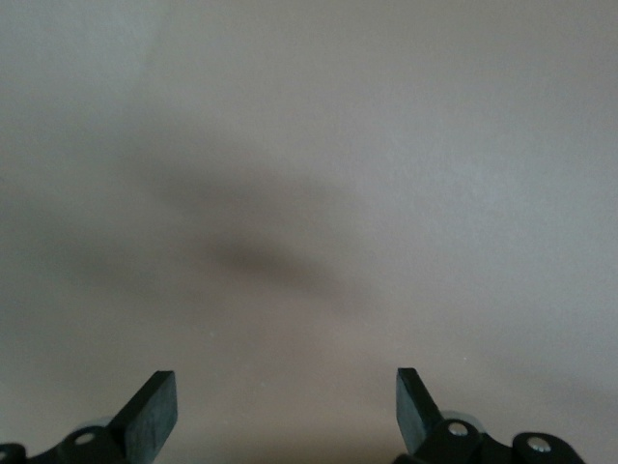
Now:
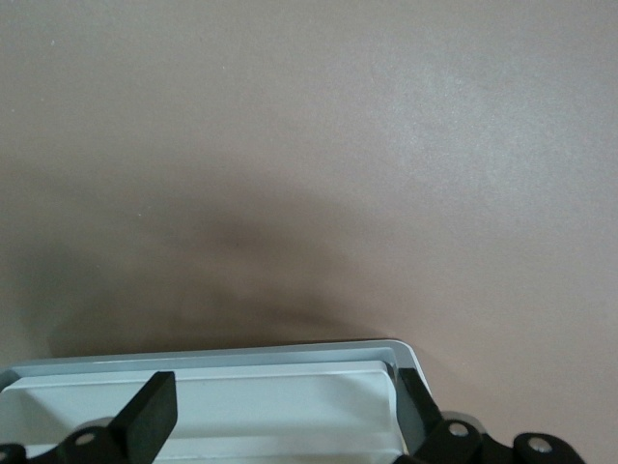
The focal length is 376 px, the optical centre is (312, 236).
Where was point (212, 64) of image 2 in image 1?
[373, 404]
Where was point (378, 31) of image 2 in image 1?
[488, 395]
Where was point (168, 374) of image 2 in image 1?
on the gripper
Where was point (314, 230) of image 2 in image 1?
out of view
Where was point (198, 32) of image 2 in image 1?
[366, 385]
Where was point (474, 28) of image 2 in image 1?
[550, 399]
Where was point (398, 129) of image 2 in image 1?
hidden
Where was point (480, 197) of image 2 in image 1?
out of view
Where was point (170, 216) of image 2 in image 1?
out of view
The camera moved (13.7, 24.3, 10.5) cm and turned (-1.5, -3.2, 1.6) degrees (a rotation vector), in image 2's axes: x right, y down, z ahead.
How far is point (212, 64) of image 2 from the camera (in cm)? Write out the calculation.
Match in image 1: (373, 404)
Lens distortion: small
With the camera's turn undone = (373, 404) rotated by (1.5, 3.2, -1.6) degrees = (399, 392)
Parallax in y = 392 - 64 = 328 px
Pixels from centre = 392 - 236 = 156 px
Depth = (focal length × move down - pixels from centre × move ahead) / parallax = (376 × 24.3 - 156 × 10.5) / 328 = (9136.8 - 1638) / 328 = 7498.8 / 328 = 22.9 cm
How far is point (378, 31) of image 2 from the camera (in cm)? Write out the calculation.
Match in image 1: (488, 395)
Lens distortion: small
With the camera's turn undone = (488, 395) rotated by (1.5, 3.2, -1.6) degrees = (517, 383)
Parallax in y = 383 - 31 = 352 px
Pixels from centre = 383 - 236 = 147 px
Depth = (focal length × move down - pixels from centre × move ahead) / parallax = (376 × 24.3 - 147 × 10.5) / 352 = (9136.8 - 1543.5) / 352 = 7593.3 / 352 = 21.6 cm
